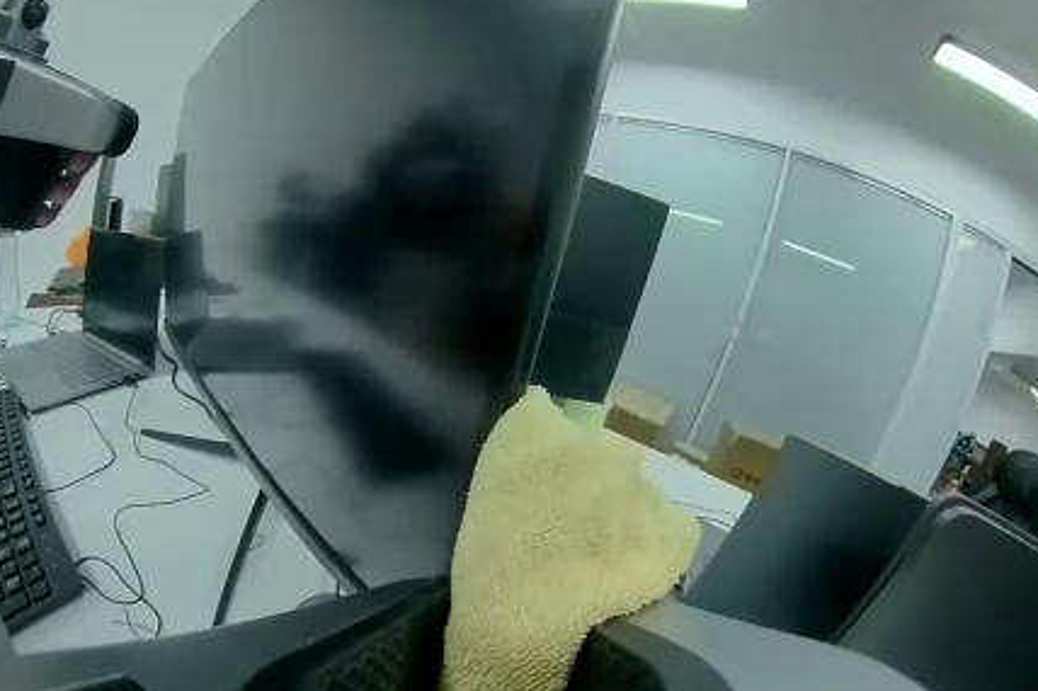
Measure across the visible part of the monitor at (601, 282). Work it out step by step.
True span ≈ 37.1 cm
Endpoints: (569, 396), (628, 189)
Apparent span = sqrt((628 - 569)^2 + (396 - 189)^2) = 215 px
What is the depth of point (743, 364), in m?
2.121
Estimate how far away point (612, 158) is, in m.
2.281
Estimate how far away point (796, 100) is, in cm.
159.5
